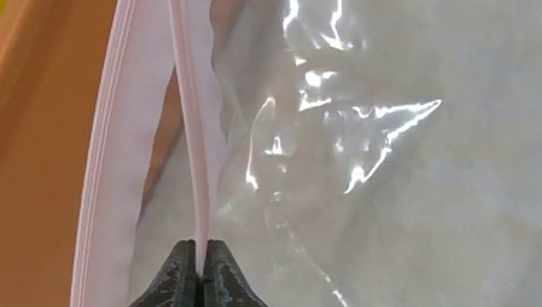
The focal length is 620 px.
(1) Between the surface at x=463, y=260 and the surface at x=390, y=139, how far is it?
A) 10.4 cm
B) 6.8 cm
C) 4.4 cm
Solution: B
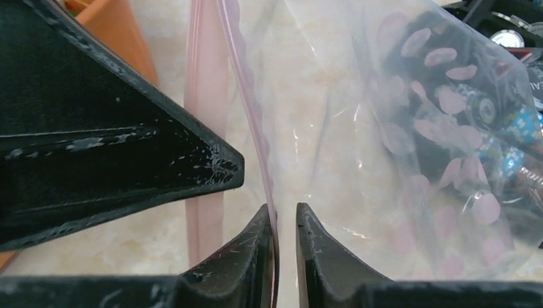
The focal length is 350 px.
(2) Between the surface at x=294, y=305 and the surface at x=444, y=122, how far is it?
A) 5.2 cm
B) 24.5 cm
C) 11.3 cm
Solution: B
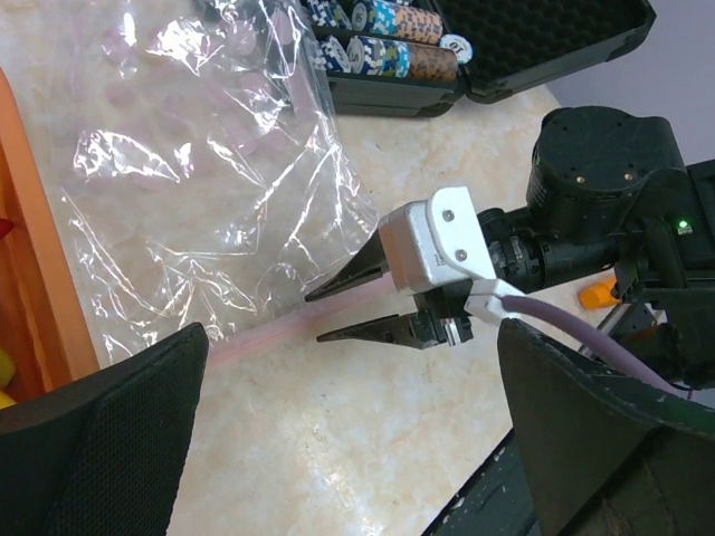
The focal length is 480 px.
(3) Between the surface at x=690, y=363 and the surface at x=618, y=379, how far is it?
A) 7.4 cm
B) 24.6 cm
C) 44.9 cm
D) 13.5 cm
Solution: C
